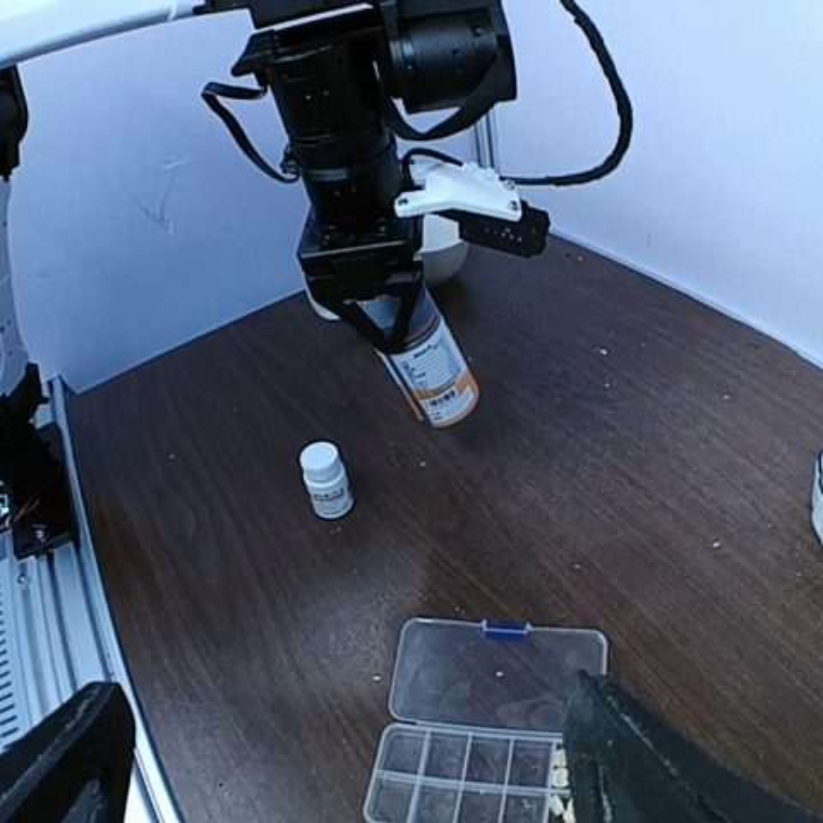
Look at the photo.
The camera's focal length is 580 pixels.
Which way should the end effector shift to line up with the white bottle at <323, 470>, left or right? Confirmed: left.
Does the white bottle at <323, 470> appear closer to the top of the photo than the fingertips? Yes.
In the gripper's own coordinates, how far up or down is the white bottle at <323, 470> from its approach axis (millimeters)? Move 130mm down.
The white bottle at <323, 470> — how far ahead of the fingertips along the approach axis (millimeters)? Roughly 316mm.
